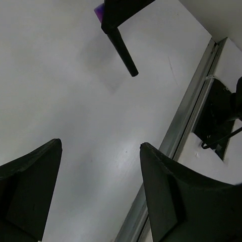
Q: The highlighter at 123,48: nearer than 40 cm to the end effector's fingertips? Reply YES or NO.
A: YES
